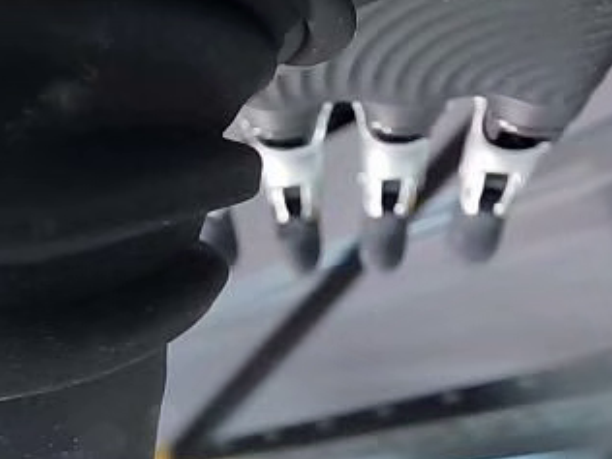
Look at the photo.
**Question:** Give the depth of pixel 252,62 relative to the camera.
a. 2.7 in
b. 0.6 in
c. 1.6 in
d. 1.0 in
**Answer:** a

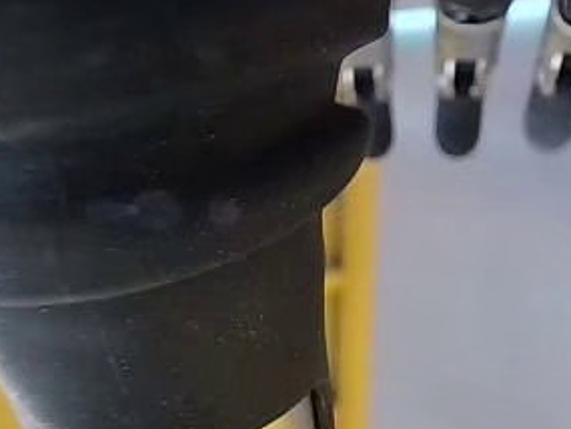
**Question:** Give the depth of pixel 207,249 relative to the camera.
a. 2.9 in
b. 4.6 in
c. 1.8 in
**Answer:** a

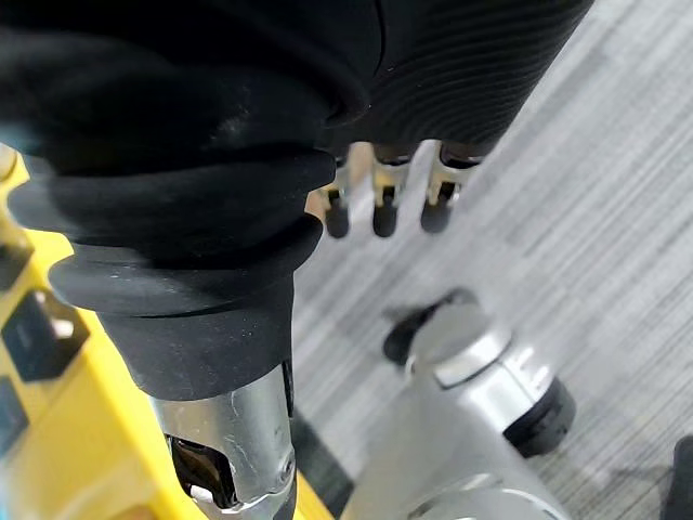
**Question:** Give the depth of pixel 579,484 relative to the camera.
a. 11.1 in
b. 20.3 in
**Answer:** b

